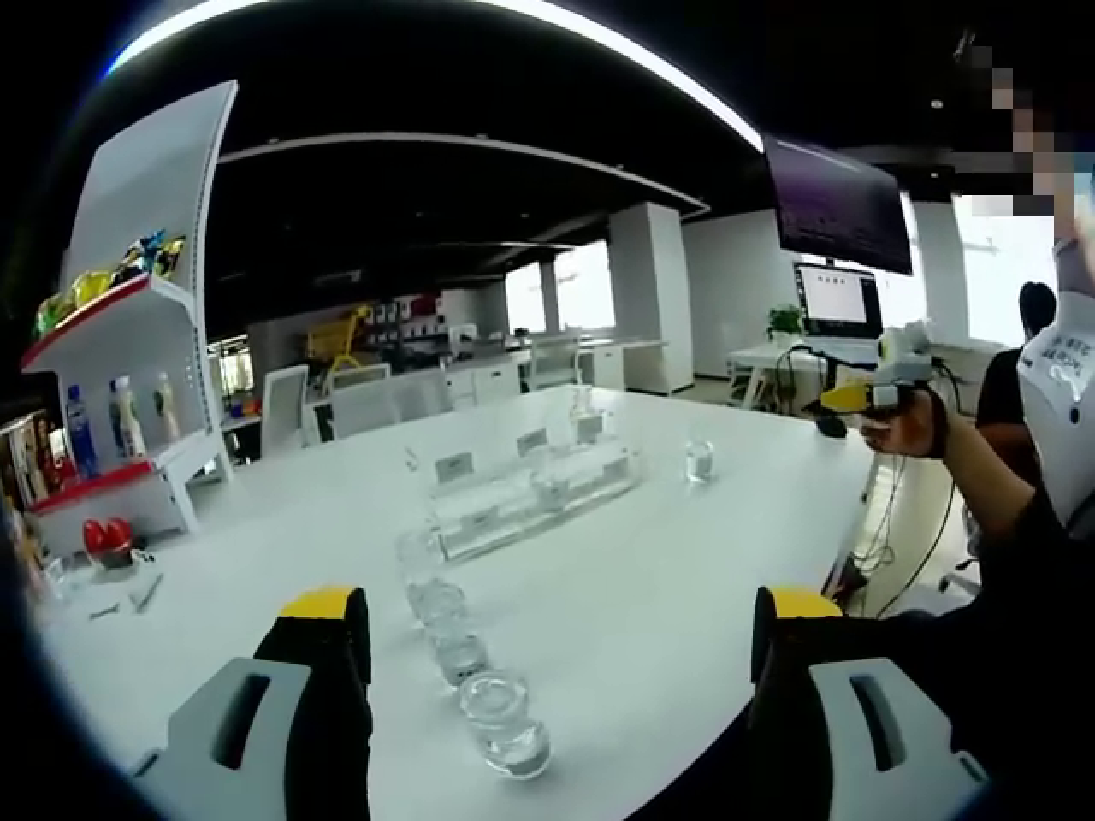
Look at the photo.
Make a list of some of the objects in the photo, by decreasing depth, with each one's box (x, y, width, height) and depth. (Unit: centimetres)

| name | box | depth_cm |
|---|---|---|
| white office chair | [525, 335, 55, 57] | 305.9 |
| green potted plant | [766, 304, 36, 42] | 247.5 |
| white office chair | [323, 363, 69, 30] | 203.5 |
| white office chair | [387, 369, 66, 53] | 125.4 |
| white office chair | [260, 364, 48, 94] | 121.9 |
| white office chair | [330, 378, 69, 60] | 113.9 |
| computer monitor | [794, 263, 89, 77] | 80.0 |
| small clear glass jar | [429, 624, 60, 64] | 22.1 |

